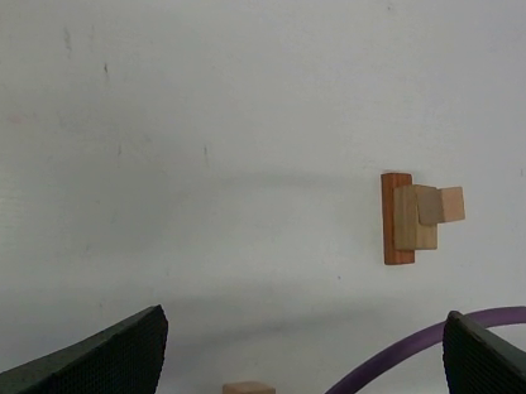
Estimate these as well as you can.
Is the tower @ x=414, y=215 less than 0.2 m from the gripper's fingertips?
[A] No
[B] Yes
A

